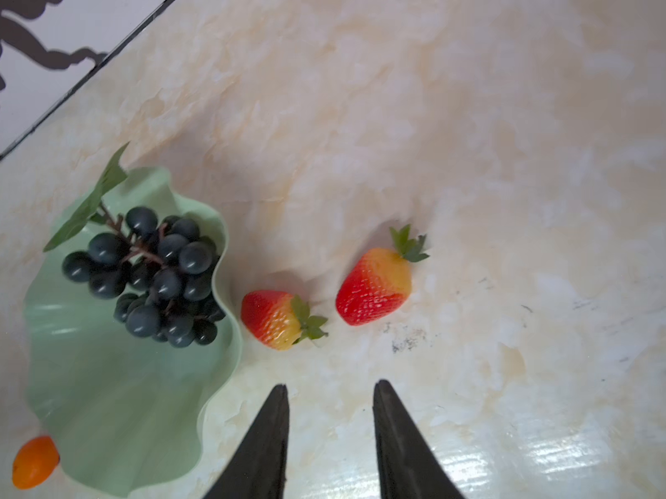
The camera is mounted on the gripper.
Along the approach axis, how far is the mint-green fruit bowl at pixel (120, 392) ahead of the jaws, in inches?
4.4 in
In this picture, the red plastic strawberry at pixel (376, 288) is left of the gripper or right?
right
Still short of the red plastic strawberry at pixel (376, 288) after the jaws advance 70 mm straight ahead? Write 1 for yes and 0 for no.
1
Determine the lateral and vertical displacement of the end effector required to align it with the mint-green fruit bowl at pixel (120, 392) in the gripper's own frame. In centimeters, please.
19.2 cm left; 15.0 cm down
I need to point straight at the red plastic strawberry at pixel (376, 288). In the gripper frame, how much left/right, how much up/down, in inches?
1.2 in right; 0.8 in down
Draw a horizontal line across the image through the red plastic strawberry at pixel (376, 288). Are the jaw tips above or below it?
below
